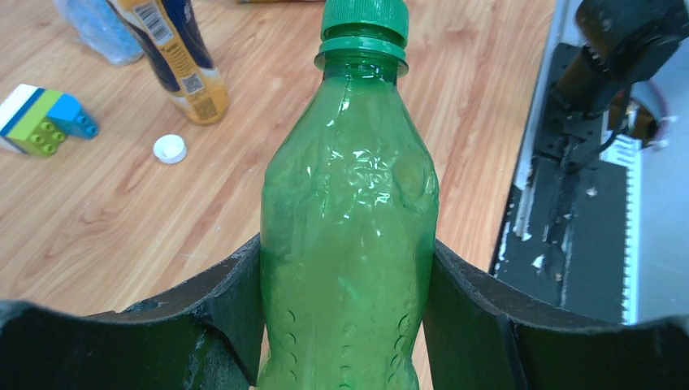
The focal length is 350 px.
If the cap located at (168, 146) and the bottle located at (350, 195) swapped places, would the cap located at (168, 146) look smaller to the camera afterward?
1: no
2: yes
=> 1
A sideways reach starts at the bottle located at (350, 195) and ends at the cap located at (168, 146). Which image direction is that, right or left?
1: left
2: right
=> 1
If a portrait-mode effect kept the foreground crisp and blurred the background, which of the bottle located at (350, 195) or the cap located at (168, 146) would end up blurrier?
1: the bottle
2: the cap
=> 2
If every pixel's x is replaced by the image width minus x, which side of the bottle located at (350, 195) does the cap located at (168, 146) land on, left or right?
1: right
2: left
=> 1
